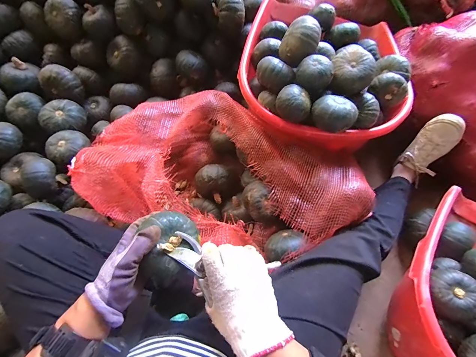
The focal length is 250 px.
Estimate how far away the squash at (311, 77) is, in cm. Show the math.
Edges: (328, 58), (301, 86)
Physical span: about 9.0 cm
Span in the image = sqrt((328 - 301)^2 + (86 - 58)^2) = 39 px
Distance from the camera = focal length * physical span / span in the image = 250 * 9.0 / 39 = 57.7 cm
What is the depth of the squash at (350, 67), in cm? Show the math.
Edges: (351, 44), (351, 95)
Physical span: about 12.0 cm
Span in the image = 95 - 44 = 51 px
Distance from the camera = focal length * physical span / span in the image = 250 * 12.0 / 51 = 58.8 cm
